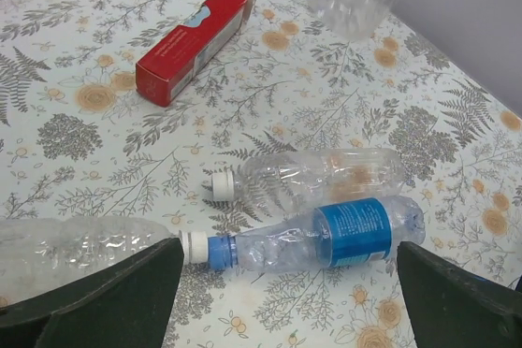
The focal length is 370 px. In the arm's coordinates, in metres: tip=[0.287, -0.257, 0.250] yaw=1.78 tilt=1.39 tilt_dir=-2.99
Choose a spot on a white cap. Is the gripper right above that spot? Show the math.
White cap: at (223, 186)
Where the gripper would land: (221, 338)
Offset right in the image ≈ -0.015 m
Offset up in the image ≈ 0.139 m
Image right, in the arm's axes = (cos(yaw), sin(yaw)) = (cos(1.78), sin(1.78)) = (-0.208, 0.978)
Image up, in the arm's axes = (-sin(yaw), cos(yaw)) = (-0.978, -0.208)
Move = offset right * image right + offset up * image up = -0.015 * (-0.208, 0.978) + 0.139 * (-0.978, -0.208) = (-0.133, -0.044) m
Target = tip + move = (0.287, -0.257) + (-0.133, -0.044) = (0.154, -0.301) m
Distance to move = sqrt((-0.133)^2 + (-0.044)^2) = 0.140 m
Lined up (within 0.02 m)? 0.140 >= 0.02, so no
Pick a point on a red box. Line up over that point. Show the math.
Red box: at (169, 65)
Where the gripper would land: (221, 338)
Offset right in the image ≈ -0.090 m
Offset up in the image ≈ 0.273 m
Image right, in the arm's axes = (cos(yaw), sin(yaw)) = (cos(1.78), sin(1.78)) = (-0.208, 0.978)
Image up, in the arm's axes = (-sin(yaw), cos(yaw)) = (-0.978, -0.208)
Move = offset right * image right + offset up * image up = -0.090 * (-0.208, 0.978) + 0.273 * (-0.978, -0.208) = (-0.248, -0.145) m
Target = tip + move = (0.287, -0.257) + (-0.248, -0.145) = (0.039, -0.402) m
Distance to move = sqrt((-0.248)^2 + (-0.145)^2) = 0.287 m
Already lined up (within 0.02 m)? 0.287 >= 0.02, so no
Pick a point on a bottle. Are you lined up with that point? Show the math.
Bottle: at (292, 181)
Where the gripper would land: (221, 338)
Offset right in the image ≈ 0.066 m
Offset up in the image ≈ 0.179 m
Image right, in the arm's axes = (cos(yaw), sin(yaw)) = (cos(1.78), sin(1.78)) = (-0.208, 0.978)
Image up, in the arm's axes = (-sin(yaw), cos(yaw)) = (-0.978, -0.208)
Move = offset right * image right + offset up * image up = 0.066 * (-0.208, 0.978) + 0.179 * (-0.978, -0.208) = (-0.189, 0.027) m
Target = tip + move = (0.287, -0.257) + (-0.189, 0.027) = (0.098, -0.230) m
Distance to move = sqrt((-0.189)^2 + 0.027^2) = 0.191 m
Lined up (within 0.02 m)? 0.191 >= 0.02, so no
